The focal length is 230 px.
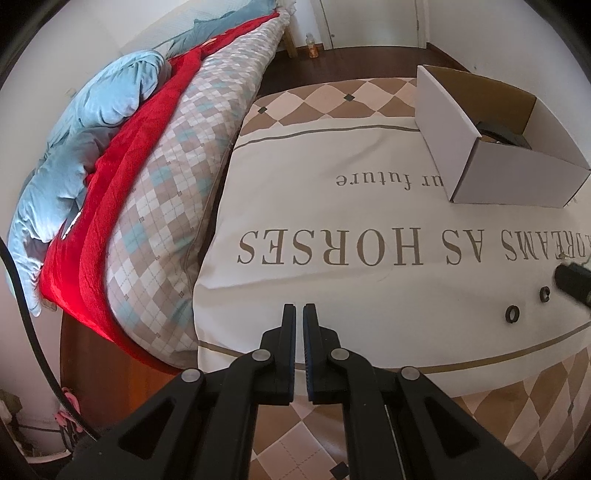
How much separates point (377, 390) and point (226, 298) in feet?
0.454

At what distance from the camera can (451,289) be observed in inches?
5.10

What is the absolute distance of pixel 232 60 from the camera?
1.410 ft

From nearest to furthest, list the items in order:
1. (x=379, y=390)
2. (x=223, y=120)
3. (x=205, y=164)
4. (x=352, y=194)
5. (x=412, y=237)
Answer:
(x=379, y=390) < (x=412, y=237) < (x=352, y=194) < (x=205, y=164) < (x=223, y=120)

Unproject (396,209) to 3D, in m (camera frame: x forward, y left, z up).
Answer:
(0.164, -0.077, 0.032)

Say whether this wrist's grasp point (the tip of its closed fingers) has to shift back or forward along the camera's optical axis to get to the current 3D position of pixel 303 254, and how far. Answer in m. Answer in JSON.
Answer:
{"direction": "forward", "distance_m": 0.038}

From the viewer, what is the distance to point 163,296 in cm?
20.8

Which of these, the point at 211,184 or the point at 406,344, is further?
the point at 211,184

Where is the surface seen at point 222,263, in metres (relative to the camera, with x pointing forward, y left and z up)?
(0.183, 0.062, -0.011)

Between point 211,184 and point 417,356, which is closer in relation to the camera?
point 417,356

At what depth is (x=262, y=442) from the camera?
11.7 centimetres

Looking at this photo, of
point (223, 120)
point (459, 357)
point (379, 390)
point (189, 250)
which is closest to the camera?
point (379, 390)

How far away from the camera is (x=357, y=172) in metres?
0.187

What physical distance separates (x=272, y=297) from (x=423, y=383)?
0.120 meters

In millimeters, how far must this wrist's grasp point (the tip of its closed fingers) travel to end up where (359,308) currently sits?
43

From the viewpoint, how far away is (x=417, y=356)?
11.9 cm

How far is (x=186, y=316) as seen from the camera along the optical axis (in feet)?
0.730

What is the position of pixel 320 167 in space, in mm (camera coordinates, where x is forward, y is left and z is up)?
(200, -21, 77)

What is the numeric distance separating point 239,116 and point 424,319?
42.0 cm

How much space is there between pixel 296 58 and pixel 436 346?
6.922 ft

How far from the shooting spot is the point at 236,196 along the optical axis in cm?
21.1

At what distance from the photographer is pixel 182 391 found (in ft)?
0.176

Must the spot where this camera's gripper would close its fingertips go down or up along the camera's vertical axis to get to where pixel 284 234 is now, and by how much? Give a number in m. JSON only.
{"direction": "up", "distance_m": 0.048}

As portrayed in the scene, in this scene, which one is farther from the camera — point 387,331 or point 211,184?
point 211,184

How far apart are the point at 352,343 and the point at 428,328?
0.171ft

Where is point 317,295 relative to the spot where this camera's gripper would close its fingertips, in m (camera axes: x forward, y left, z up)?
(0.023, -0.014, 0.004)

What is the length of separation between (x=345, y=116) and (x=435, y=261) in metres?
0.189
